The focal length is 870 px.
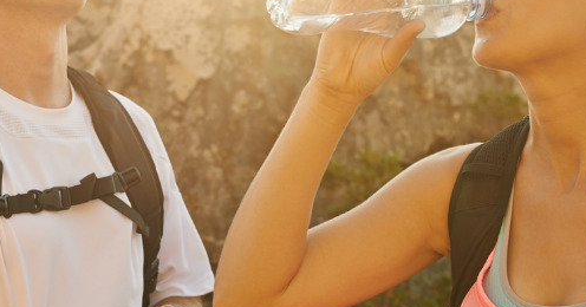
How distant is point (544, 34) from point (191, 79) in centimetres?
340

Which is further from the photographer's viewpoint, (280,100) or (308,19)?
(280,100)

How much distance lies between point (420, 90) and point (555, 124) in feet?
12.9

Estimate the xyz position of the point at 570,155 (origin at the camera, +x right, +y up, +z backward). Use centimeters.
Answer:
(59, 0, -183)

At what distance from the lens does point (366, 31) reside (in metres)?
1.87

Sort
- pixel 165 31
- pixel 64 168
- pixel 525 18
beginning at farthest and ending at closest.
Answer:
1. pixel 165 31
2. pixel 64 168
3. pixel 525 18

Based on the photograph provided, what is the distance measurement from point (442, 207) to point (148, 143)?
875 millimetres

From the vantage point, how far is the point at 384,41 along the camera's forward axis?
1.81 meters

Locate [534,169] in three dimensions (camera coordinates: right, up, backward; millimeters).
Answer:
(520, -33, -1864)

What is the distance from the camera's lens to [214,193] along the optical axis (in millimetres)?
4873

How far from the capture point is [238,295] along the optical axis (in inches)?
73.8

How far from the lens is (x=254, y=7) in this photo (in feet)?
17.0

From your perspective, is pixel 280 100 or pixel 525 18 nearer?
pixel 525 18

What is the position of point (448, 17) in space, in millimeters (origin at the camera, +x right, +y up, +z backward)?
(419, 368, -2314)

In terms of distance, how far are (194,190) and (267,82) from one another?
800 millimetres

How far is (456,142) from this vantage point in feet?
18.8

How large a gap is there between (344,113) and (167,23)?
3289 mm

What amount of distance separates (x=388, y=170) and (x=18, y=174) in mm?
3201

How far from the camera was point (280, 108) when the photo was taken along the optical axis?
5.14m

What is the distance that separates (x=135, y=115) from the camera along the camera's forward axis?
7.88 feet

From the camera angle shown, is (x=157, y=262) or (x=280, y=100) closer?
(x=157, y=262)

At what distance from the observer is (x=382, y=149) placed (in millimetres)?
5452

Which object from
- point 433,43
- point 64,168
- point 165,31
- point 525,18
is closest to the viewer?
point 525,18
